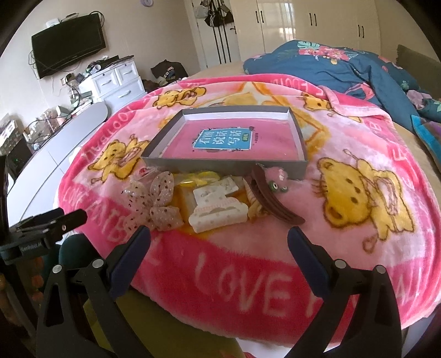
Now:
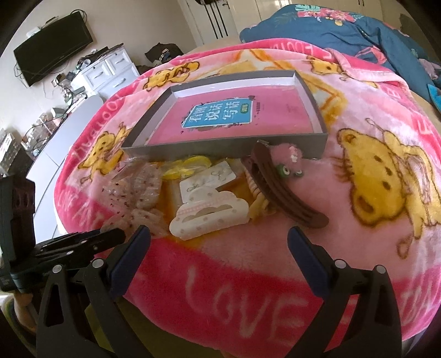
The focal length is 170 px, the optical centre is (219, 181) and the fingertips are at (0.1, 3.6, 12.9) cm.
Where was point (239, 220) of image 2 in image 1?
[241, 218]
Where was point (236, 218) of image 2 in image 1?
[239, 216]
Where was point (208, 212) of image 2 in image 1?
[219, 211]
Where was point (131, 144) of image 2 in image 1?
[148, 155]
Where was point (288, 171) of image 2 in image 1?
[276, 187]
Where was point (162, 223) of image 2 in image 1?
[179, 216]
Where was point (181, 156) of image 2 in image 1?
[193, 170]
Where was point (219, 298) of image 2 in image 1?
[223, 277]
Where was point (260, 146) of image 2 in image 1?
[257, 167]
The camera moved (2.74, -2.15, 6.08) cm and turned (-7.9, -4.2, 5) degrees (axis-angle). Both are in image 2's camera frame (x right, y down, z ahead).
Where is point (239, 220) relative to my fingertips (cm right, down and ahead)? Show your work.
Match in image 1: (241, 218)
Lens distortion: small
Corrected for the turn = (241, 218) rotated by (7.9, 4.2, -5) degrees = (255, 192)
Parallax in y = 192 - 220 = -28 px
Pixels from centre = 192 - 181 = 11 px
Depth = (focal length × move down - pixels from centre × move ahead) / parallax = (170 × (-2.15) - 11 × 6.08) / (-28) = (-365.5 - 66.88) / (-28) = -432.38 / (-28) = 15.4 cm
Right of the camera ≈ 1.9 cm
Down from the camera ≈ 3.7 cm
Offset = (right, down, depth) - fingertips = (1.9, 3.7, 15.4) - (0.1, 3.6, 12.9) = (1.8, 0.1, 2.5) cm
Would closing now pinch that exact spot? no
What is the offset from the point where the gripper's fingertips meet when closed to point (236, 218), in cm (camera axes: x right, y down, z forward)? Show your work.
Match in image 1: (239, 216)
Lens distortion: small
Corrected for the turn = (239, 216) rotated by (7.9, 4.2, -5) degrees = (253, 190)
Parallax in y = 190 - 218 = -28 px
Pixels from centre = 190 - 181 = 9 px
Depth = (focal length × move down - pixels from centre × move ahead) / parallax = (170 × (-2.15) - 9 × 6.08) / (-28) = (-365.5 - 54.72) / (-28) = -420.22 / (-28) = 15.0 cm
Right of the camera = (x - centre x) × depth / focal length = (236 - 219) × 15.0 / 170 = 1.5 cm
Down from the camera = (y - centre y) × depth / focal length = (218 - 181) × 15.0 / 170 = 3.3 cm
Offset = (right, down, depth) - fingertips = (1.5, 3.3, 15.0) - (0.1, 3.6, 12.9) = (1.4, -0.3, 2.1) cm
Would closing now pinch that exact spot? no
